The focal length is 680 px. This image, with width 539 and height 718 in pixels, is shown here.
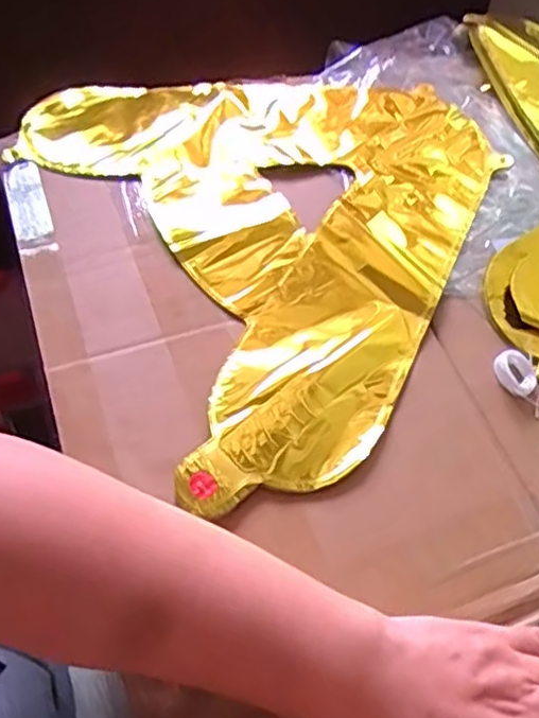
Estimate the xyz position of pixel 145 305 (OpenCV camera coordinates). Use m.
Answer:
(-0.085, -0.037, 0.468)

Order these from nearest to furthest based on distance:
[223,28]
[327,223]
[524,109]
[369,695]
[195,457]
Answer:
[369,695], [195,457], [327,223], [524,109], [223,28]

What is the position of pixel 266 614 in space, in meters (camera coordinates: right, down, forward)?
(-0.001, 0.110, 0.295)

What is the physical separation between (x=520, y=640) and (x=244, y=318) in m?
0.255

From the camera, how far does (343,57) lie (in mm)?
640

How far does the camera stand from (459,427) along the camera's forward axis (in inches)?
16.72

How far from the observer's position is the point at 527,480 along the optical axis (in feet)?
1.342

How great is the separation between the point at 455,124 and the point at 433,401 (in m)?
0.291

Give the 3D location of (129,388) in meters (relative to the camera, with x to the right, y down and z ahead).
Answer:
(-0.089, 0.019, 0.436)

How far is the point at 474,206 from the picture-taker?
539 millimetres

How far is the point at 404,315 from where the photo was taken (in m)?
0.468

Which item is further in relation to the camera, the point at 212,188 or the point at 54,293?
the point at 212,188

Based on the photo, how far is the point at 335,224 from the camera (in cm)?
51.1

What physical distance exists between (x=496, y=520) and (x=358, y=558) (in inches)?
3.35

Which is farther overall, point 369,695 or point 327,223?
point 327,223

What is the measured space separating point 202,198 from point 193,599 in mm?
325

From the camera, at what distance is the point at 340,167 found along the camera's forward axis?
1.824 feet

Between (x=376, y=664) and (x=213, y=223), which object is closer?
(x=376, y=664)

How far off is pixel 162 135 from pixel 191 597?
1.414ft

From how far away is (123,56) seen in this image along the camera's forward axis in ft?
2.877

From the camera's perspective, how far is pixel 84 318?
457 millimetres

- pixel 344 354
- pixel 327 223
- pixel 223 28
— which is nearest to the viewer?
pixel 344 354

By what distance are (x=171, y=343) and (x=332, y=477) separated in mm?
142
